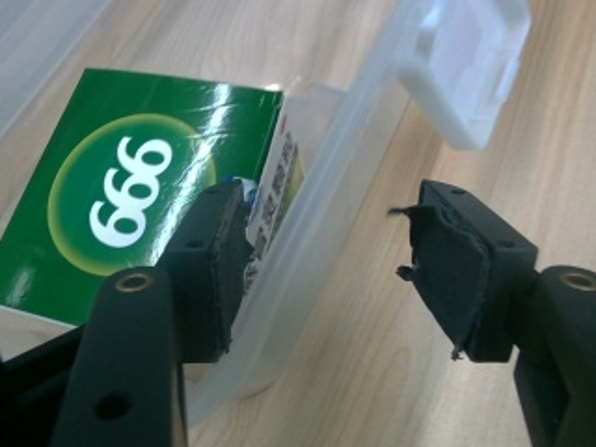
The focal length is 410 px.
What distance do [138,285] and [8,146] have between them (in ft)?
0.743

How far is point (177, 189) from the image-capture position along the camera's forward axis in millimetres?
123

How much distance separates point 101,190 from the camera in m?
0.126

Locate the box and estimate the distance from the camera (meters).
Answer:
(133,187), 0.125 meters

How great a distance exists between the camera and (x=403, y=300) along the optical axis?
7.03 inches

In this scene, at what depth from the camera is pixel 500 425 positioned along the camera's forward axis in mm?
157

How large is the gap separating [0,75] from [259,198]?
0.801 ft

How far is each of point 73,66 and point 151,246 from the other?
0.662ft

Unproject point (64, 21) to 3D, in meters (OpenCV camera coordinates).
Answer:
(-0.158, -0.136, 0.273)

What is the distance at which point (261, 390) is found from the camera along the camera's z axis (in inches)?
6.82

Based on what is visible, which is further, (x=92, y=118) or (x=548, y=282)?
(x=92, y=118)

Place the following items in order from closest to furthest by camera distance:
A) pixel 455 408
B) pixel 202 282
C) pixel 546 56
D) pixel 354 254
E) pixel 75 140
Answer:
pixel 202 282, pixel 75 140, pixel 455 408, pixel 354 254, pixel 546 56

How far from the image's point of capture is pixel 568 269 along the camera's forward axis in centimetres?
7.4

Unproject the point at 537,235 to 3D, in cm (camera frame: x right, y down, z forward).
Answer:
(10.9, 0.6, 18.1)

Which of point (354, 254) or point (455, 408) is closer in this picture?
point (455, 408)

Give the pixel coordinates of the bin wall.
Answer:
[347, 168]

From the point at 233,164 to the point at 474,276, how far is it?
0.249 ft

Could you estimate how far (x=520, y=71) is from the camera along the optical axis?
21.2cm

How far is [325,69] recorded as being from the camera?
22.9cm
